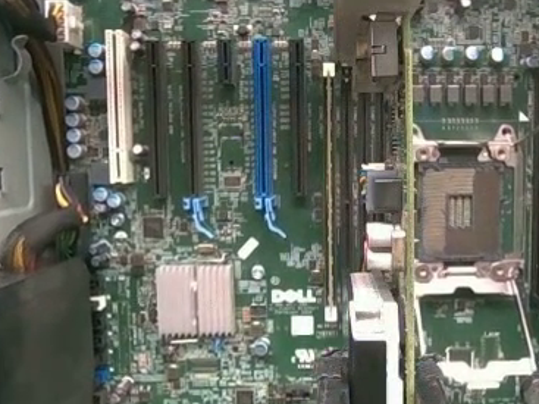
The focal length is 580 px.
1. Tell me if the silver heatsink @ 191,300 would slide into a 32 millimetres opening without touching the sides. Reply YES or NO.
NO
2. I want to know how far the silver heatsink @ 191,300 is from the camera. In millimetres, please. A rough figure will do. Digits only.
340
